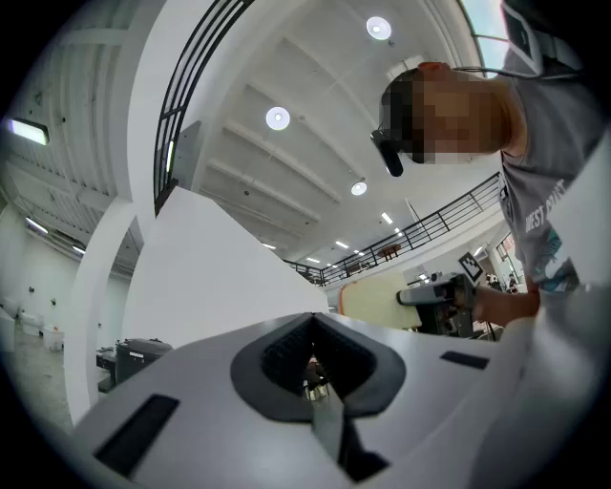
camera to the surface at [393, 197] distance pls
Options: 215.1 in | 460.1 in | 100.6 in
215.1 in
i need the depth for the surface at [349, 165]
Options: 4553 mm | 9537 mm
4553 mm
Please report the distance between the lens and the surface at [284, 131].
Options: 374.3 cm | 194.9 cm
374.3 cm
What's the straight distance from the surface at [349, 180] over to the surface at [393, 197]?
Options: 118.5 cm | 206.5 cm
206.5 cm
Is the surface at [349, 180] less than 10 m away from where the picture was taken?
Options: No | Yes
Yes
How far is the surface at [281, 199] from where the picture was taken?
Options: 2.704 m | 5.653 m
5.653 m
